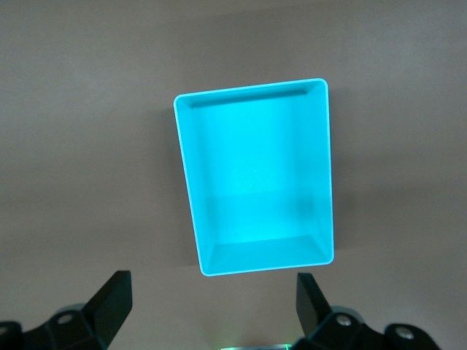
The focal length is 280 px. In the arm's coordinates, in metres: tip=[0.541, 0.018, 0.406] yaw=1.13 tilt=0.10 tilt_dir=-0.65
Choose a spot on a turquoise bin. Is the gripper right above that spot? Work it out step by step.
Turquoise bin: at (255, 144)
Going straight down, the gripper lands at: (231, 163)
Gap right in the image ≈ 0.046 m
Gap up in the image ≈ 0.037 m
Image right, in the arm's axes = (cos(yaw), sin(yaw)) = (cos(1.13), sin(1.13)) = (0.427, 0.904)
Image up, in the arm's axes = (-sin(yaw), cos(yaw)) = (-0.904, 0.427)
Move = gap right * image right + gap up * image up = 0.046 * (0.427, 0.904) + 0.037 * (-0.904, 0.427) = (-0.014, 0.057) m
New position = tip + move = (0.541, 0.018) + (-0.014, 0.057) = (0.527, 0.075) m
Distance to move = sqrt((-0.014)^2 + 0.057^2) = 0.059 m
Lined up (within 0.02 m)? 0.059 >= 0.02, so no
